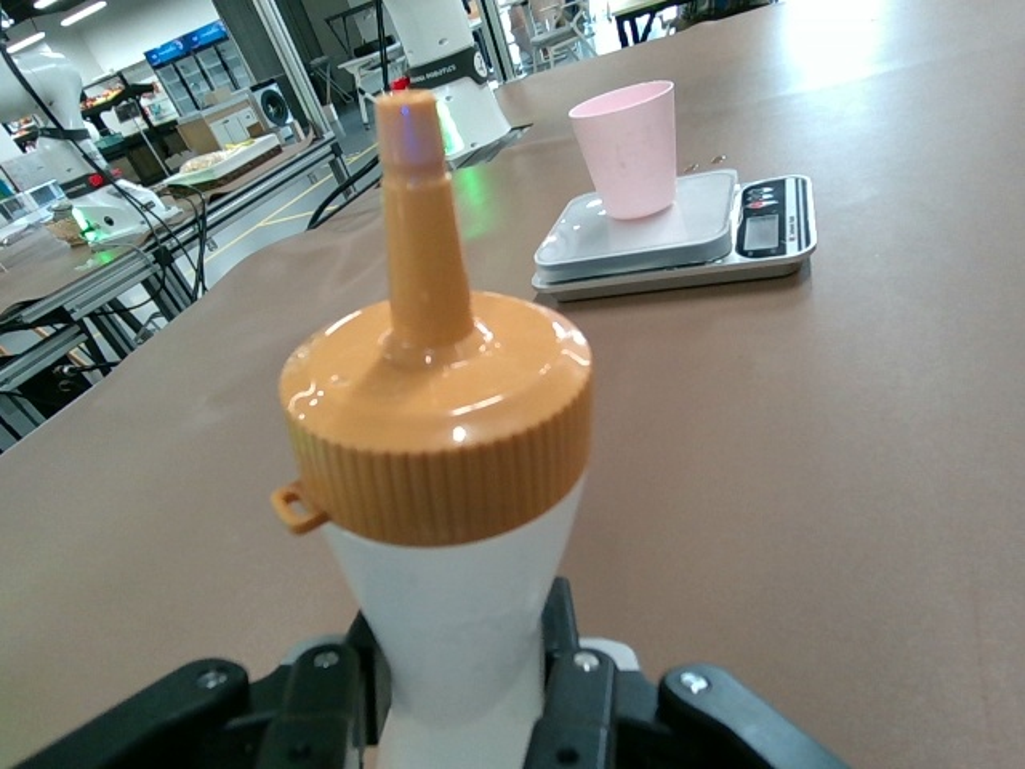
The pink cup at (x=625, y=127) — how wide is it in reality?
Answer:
From the image, the width of the pink cup at (x=625, y=127) is estimated at 6.6cm.
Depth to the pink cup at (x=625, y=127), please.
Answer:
The image puts the pink cup at (x=625, y=127) at a depth of 42.6cm.
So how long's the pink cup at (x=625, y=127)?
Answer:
The true length of the pink cup at (x=625, y=127), not its pixel size, is 10.0cm.
